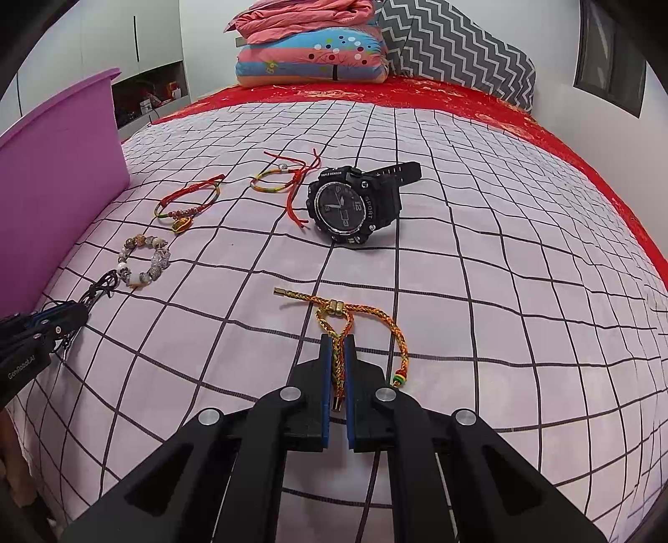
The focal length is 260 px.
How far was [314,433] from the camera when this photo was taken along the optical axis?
0.208 feet

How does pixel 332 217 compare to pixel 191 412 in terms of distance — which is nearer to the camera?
pixel 191 412

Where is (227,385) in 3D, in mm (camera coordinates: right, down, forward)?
(-54, 50, 114)

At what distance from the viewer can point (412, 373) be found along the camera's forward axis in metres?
0.119

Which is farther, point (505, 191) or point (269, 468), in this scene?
point (505, 191)

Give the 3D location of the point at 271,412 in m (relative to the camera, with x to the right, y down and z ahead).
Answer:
(-0.019, 0.037, 0.067)

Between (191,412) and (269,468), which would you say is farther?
(191,412)

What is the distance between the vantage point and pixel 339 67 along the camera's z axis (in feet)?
2.409

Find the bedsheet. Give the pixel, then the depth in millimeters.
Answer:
[480,293], 150 millimeters

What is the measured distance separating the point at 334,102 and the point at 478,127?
0.344m

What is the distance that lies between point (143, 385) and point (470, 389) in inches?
7.03

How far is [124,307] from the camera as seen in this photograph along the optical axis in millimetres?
140

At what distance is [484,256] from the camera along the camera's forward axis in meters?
0.172

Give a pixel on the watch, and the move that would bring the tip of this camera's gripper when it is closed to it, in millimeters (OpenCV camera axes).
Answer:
[355, 205], offset (12, -89, 33)

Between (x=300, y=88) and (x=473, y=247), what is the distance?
926 millimetres

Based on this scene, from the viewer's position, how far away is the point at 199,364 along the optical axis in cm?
12.0

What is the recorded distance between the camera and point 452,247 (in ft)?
0.576

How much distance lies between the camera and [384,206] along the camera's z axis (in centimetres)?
16.1

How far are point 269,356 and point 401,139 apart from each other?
1.158 feet
